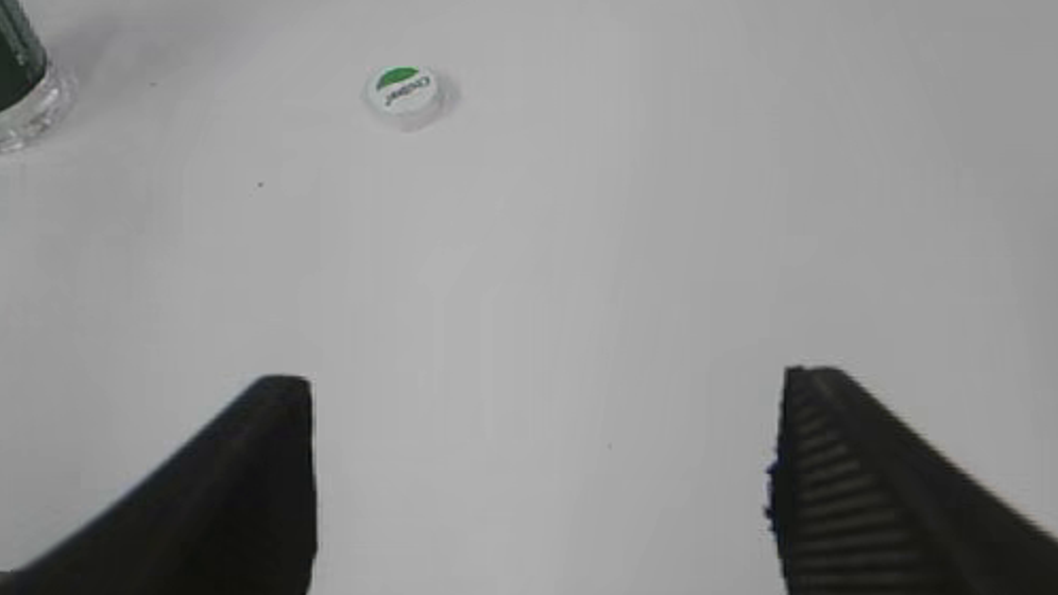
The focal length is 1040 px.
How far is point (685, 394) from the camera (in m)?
0.40
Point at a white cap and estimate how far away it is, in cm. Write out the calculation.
Location: (406, 94)
Edge pixels: (366, 97), (442, 97)
Span in pixels = 442 - 366 = 76 px
True span ≈ 3.4 cm
Distance from the camera = focal length × true span / span in pixels = 1040 × 3.4 / 76 = 46.5 cm
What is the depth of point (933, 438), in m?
0.39
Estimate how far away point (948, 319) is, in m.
0.42
